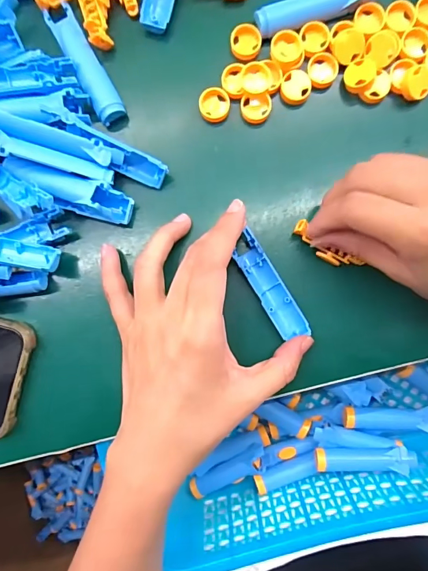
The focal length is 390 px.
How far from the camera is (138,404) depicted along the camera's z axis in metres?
0.217

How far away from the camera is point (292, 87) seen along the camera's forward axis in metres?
0.256

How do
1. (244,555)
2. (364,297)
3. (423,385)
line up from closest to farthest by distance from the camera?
1. (364,297)
2. (244,555)
3. (423,385)

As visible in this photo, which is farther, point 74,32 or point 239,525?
point 239,525

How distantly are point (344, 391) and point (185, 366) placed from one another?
0.195 metres

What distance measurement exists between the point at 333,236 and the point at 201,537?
0.265 meters

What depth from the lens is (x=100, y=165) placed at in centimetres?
24.4

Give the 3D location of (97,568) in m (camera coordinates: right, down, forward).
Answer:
(-0.071, 0.172, 0.229)

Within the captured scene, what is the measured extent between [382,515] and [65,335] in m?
0.267

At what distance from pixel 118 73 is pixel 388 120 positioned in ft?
0.590

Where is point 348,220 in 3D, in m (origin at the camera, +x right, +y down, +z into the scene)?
(0.069, -0.033, 0.204)

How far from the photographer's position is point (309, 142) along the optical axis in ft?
0.875

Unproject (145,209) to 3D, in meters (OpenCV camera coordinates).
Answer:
(-0.045, -0.050, 0.267)

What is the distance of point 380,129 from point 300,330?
0.143 meters

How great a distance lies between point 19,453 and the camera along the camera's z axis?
254 mm

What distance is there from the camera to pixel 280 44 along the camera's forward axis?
0.255m

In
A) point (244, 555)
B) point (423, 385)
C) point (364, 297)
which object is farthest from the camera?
point (423, 385)

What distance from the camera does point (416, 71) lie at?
0.810 ft

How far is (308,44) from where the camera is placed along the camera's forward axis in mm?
262

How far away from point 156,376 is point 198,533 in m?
0.195

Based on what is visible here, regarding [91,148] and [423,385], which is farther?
[423,385]

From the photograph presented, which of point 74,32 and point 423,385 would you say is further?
point 423,385

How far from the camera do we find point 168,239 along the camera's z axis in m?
0.236
